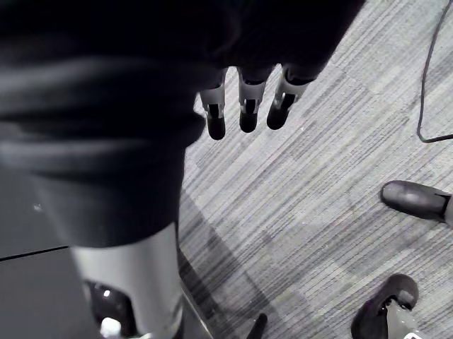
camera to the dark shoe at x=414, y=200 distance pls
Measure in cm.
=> 48.0 cm
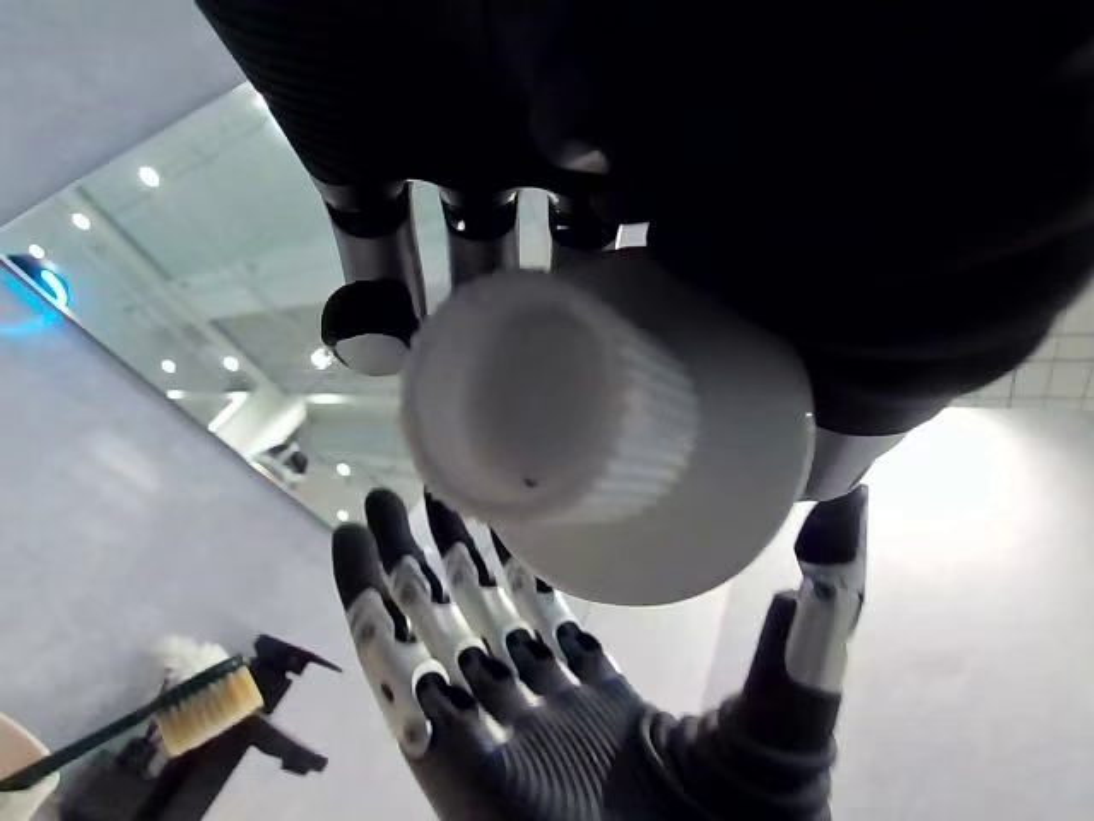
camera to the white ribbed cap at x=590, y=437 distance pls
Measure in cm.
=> 6.3 cm
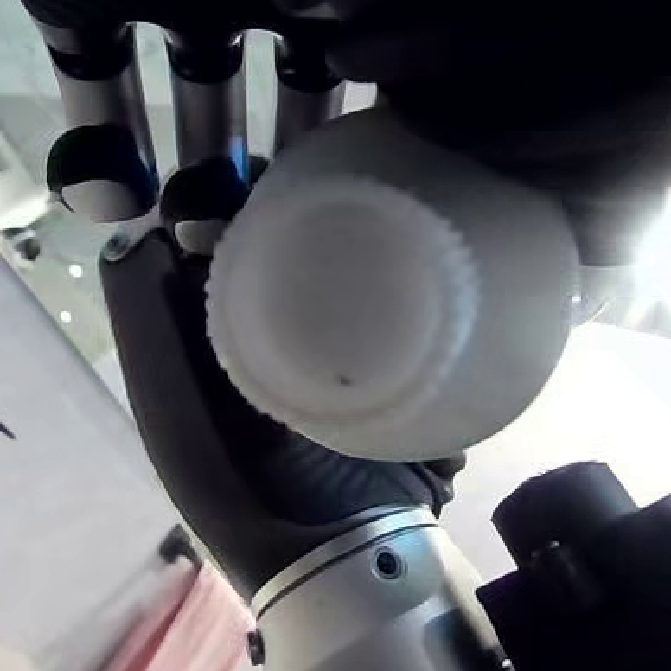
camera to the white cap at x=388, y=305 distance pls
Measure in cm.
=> 7.3 cm
